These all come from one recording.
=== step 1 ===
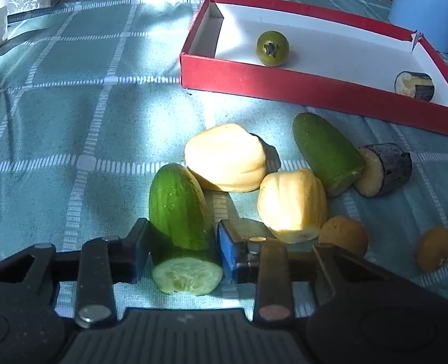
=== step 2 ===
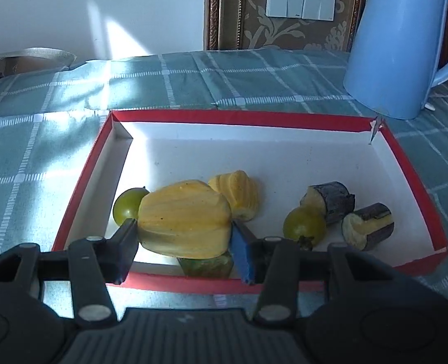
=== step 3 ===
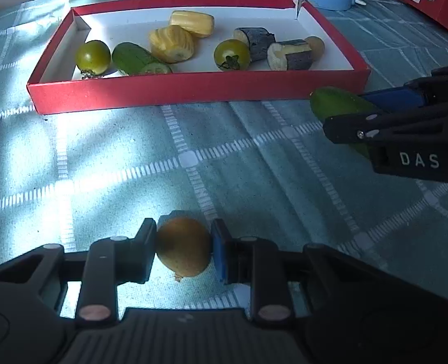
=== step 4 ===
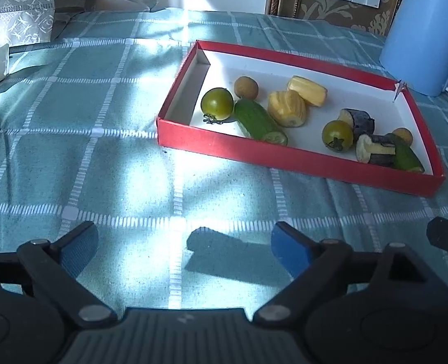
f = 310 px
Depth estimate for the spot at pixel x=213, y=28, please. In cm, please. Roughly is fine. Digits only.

50

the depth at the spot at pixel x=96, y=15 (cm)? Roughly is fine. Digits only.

51

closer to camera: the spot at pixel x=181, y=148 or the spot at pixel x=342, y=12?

spot at pixel x=181, y=148

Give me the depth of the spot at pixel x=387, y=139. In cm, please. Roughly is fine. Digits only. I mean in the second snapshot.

32

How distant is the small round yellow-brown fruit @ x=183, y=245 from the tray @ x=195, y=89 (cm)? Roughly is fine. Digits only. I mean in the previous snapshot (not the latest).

15

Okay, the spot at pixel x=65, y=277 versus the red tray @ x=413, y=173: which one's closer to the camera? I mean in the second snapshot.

spot at pixel x=65, y=277

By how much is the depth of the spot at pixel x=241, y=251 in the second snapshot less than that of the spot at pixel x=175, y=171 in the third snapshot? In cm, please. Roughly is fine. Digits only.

10

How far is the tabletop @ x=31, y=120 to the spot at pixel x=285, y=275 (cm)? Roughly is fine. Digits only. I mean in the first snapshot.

24

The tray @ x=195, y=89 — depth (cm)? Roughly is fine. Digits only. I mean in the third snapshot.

24

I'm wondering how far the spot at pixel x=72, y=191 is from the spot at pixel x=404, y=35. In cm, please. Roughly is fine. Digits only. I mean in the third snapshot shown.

57

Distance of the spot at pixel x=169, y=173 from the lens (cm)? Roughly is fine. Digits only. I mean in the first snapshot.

17

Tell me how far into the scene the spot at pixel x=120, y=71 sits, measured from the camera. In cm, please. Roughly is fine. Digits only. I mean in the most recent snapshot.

38

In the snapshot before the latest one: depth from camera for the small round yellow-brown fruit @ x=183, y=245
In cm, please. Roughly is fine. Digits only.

14

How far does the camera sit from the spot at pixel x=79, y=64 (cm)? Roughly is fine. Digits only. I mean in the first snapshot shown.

27

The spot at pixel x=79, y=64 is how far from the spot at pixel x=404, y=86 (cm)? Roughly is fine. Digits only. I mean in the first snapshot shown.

34

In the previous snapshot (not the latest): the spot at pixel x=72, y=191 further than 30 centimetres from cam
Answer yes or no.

No.

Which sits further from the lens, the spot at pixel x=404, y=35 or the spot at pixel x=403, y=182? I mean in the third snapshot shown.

spot at pixel x=404, y=35

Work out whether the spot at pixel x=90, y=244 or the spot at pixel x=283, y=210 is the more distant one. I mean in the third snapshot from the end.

spot at pixel x=283, y=210

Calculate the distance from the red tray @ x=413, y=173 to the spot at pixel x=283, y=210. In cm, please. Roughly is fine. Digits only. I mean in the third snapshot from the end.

15

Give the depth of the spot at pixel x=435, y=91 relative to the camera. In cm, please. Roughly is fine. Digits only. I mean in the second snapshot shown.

53

